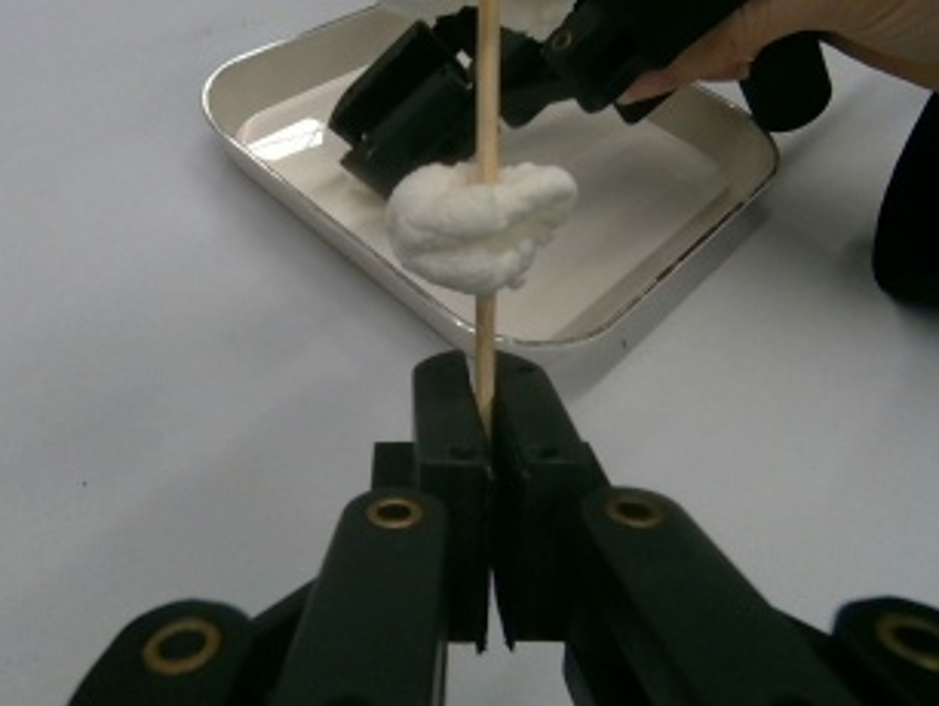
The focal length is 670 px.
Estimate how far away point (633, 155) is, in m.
0.237
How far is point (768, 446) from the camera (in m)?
0.172
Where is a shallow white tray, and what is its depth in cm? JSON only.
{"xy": [670, 173], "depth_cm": 23.4}
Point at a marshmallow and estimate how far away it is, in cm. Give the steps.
Location: (471, 228)
Edges: (480, 185), (480, 293)
Apparent size = 293 - 185 = 108 px
Physical size ≈ 1.1 cm
Depth = focal length · physical size / apparent size = 670 · 1.1 / 108 = 6.8 cm
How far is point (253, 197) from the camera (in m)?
0.208
